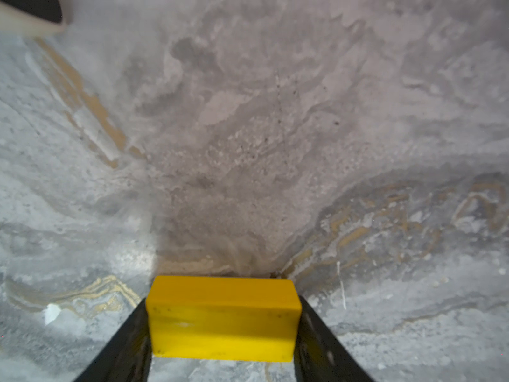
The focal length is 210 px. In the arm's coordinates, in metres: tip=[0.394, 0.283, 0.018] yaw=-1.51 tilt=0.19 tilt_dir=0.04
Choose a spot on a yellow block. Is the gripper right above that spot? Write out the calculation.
Yellow block: pixel (223, 318)
Spot straight below the gripper: (225, 310)
Offset right in the image: about 0.000 m
Offset up in the image: about 0.010 m, ignoring height (the point only appears below the landing spot because of the viewpoint)
Image right, in the arm's axes = (cos(yaw), sin(yaw)) = (cos(-1.51), sin(-1.51)) = (0.061, -0.998)
Image up, in the arm's axes = (-sin(yaw), cos(yaw)) = (0.998, 0.061)
Move = offset right * image right + offset up * image up = 0.000 * (0.061, -0.998) + 0.010 * (0.998, 0.061) = (0.010, 0.001) m
New position = tip + move = (0.394, 0.283) + (0.010, 0.001) = (0.404, 0.284) m
Distance to move = sqrt(0.010^2 + 0.001^2) = 0.010 m
Lined up (within 0.02 m)? 0.010 < 0.02, so yes
